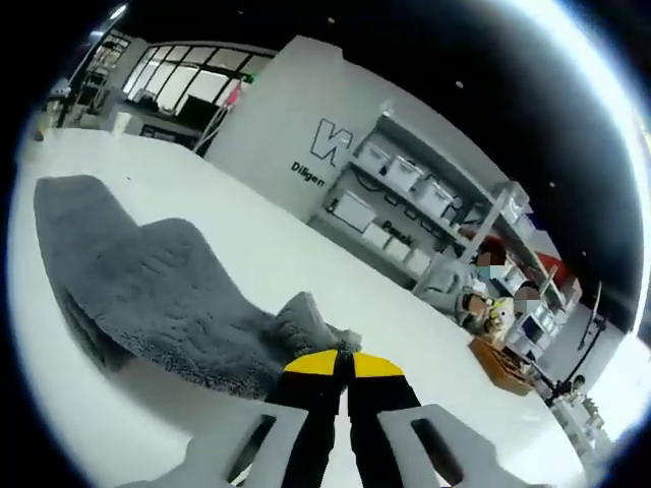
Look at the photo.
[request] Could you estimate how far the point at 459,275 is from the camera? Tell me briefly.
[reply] Estimated at 1120 millimeters.
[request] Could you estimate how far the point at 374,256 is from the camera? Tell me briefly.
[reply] Estimated at 2518 millimeters.
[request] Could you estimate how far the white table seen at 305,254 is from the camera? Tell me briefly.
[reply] Estimated at 554 millimeters.
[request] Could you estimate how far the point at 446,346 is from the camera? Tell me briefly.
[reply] Estimated at 551 millimeters.
